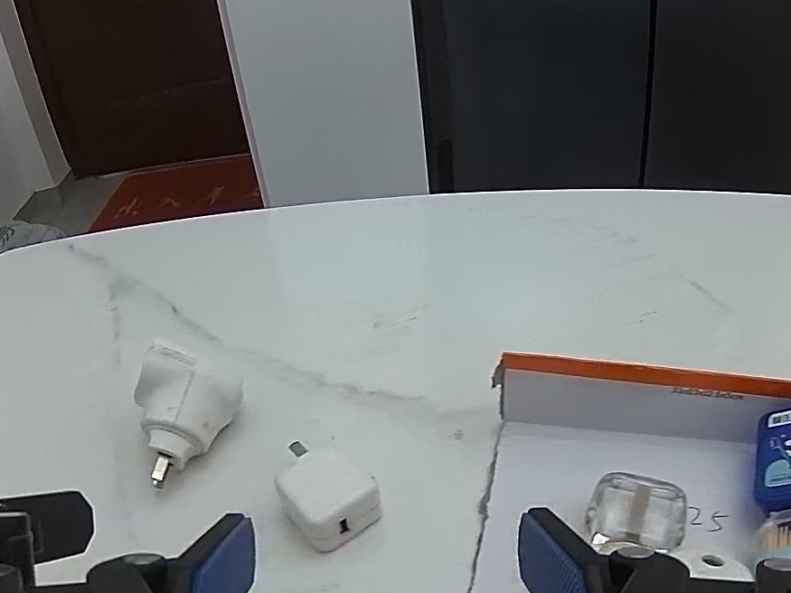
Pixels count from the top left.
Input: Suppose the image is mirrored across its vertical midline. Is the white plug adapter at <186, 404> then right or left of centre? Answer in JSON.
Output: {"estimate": "right"}
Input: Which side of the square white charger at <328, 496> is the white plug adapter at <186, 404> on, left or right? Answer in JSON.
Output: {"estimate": "left"}
